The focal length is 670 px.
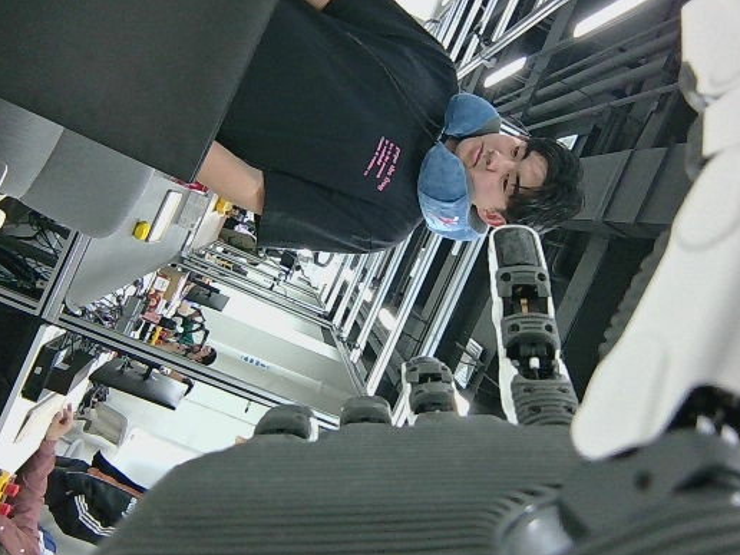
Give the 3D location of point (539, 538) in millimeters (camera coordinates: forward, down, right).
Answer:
(72, 28, 18)

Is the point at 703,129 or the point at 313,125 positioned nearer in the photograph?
the point at 703,129

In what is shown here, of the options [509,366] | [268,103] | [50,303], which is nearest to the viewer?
[509,366]

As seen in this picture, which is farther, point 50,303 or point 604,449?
point 50,303

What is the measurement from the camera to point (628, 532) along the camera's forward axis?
65 millimetres

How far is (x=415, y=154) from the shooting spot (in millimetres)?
1178

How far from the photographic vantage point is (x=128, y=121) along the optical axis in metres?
0.607

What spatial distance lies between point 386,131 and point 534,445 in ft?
3.541

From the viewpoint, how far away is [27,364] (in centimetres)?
211.5

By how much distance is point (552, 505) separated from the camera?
0.076 meters

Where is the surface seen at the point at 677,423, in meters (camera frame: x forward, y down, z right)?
(0.070, 0.015, 0.033)

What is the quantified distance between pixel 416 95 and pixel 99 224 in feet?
3.399

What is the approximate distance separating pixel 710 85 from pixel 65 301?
2.293m

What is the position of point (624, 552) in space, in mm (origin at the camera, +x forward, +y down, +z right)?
(64, 26, 24)

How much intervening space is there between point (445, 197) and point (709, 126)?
43.42 inches

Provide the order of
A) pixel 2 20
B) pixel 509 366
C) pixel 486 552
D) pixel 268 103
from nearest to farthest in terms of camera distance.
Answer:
pixel 486 552 → pixel 509 366 → pixel 2 20 → pixel 268 103

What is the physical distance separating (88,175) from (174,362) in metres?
0.697

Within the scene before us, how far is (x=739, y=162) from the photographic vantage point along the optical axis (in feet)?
0.261

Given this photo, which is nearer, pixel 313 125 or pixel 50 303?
pixel 313 125

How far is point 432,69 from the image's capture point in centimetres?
116.9

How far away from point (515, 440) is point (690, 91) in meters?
0.058

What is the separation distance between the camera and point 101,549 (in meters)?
0.078

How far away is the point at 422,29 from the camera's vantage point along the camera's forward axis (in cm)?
114.7
